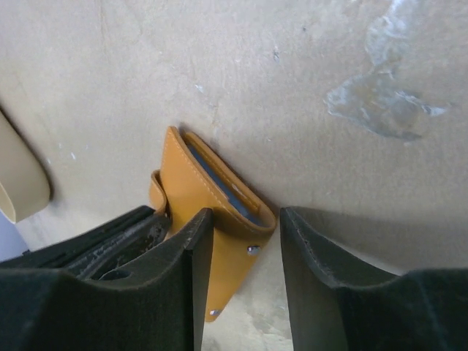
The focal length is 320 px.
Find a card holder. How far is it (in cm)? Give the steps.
Location: (195, 184)
Edge pixels: (175, 127), (245, 277)
Span in the image = sqrt((245 - 175)^2 + (277 - 127)^2) = 166 px
Real span ≈ 8.6 cm
Depth = focal length * real span / span in the image = 320 * 8.6 / 166 = 16.6 cm
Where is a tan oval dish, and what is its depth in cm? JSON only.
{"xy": [12, 179], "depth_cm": 32.4}
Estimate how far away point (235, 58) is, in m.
0.130
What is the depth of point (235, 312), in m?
0.228
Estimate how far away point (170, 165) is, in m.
0.167
